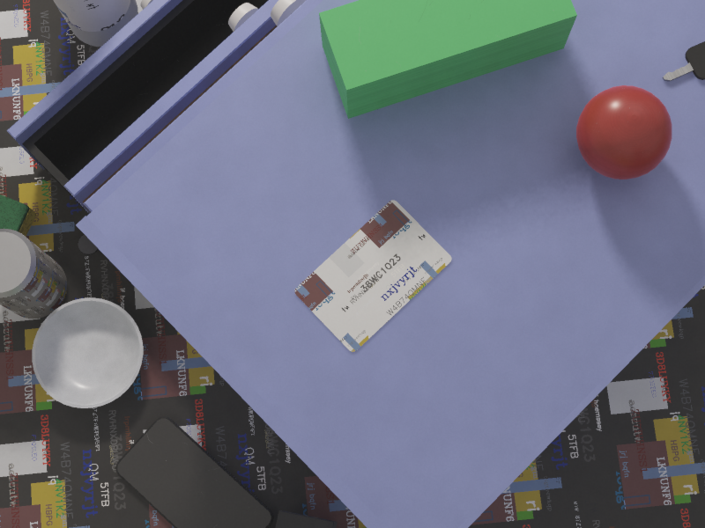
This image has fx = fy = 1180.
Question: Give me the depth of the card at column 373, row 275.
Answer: Approx. 727 mm.

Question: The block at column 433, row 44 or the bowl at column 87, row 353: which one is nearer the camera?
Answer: The block.

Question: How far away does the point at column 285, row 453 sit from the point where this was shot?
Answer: Approx. 1169 mm.

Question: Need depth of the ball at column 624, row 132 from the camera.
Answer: Approx. 688 mm.

